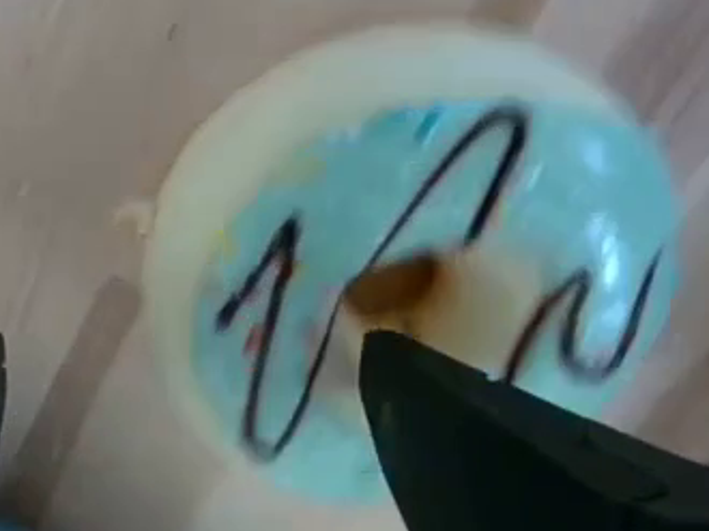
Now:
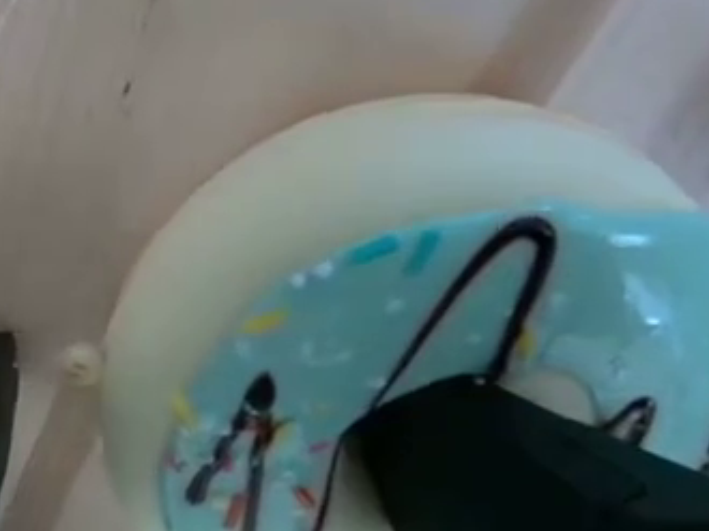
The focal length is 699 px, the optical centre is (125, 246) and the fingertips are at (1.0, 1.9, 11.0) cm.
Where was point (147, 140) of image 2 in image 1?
[187, 70]
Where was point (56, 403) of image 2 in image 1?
[98, 296]
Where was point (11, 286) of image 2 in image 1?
[68, 190]
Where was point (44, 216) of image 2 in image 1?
[98, 131]
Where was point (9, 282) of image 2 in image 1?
[66, 186]
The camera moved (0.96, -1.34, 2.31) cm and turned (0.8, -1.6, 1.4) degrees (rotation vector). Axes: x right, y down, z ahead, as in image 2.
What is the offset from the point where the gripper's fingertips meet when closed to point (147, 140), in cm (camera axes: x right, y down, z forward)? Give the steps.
Same point in image 1: (187, 70)
Lens distortion: small
Corrected for the turn = (187, 70) rotated by (-0.8, 1.6, -1.4) degrees = (202, 78)
Shift in y = 78 - 140 = -62 px
Pixels from centre = 78 - 246 = -168 px
Depth = (focal length * move down - pixels from centre * move ahead) / shift = (699 * (-1.34) - (-168) * 2.31) / (-62) = (-936.66 - (-388.08)) / (-62) = -548.58 / (-62) = 8.8 cm
Right of the camera = (x - centre x) * depth / focal length = (147 - 125) * 8.8 / 699 = 0.3 cm
Down from the camera = (y - centre y) * depth / focal length = (140 - 246) * 8.8 / 699 = -1.3 cm
Offset = (right, down, depth) - fingertips = (0.3, -1.3, 8.8) - (1.0, 1.9, 11.0) = (-0.7, -3.2, -2.2) cm
Between the fingers? no
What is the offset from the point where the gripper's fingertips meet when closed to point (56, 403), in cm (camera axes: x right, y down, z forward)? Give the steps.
Same point in image 1: (98, 296)
Lens distortion: small
Corrected for the turn = (98, 296) rotated by (-0.8, 1.6, -1.4) degrees = (119, 306)
Shift in y = 306 - 403 = -97 px
Pixels from centre = 306 - 246 = 60 px
Depth = (focal length * move down - pixels from centre * move ahead) / shift = (699 * (-1.34) - 60 * 2.31) / (-97) = (-936.66 - 138.6) / (-97) = -1075.26 / (-97) = 11.1 cm
Right of the camera = (x - centre x) * depth / focal length = (56 - 125) * 11.1 / 699 = -1.1 cm
Down from the camera = (y - centre y) * depth / focal length = (403 - 246) * 11.1 / 699 = 2.5 cm
Offset = (right, down, depth) - fingertips = (-1.1, 2.5, 11.1) - (1.0, 1.9, 11.0) = (-2.1, 0.6, 0.1) cm
Between the fingers? maybe
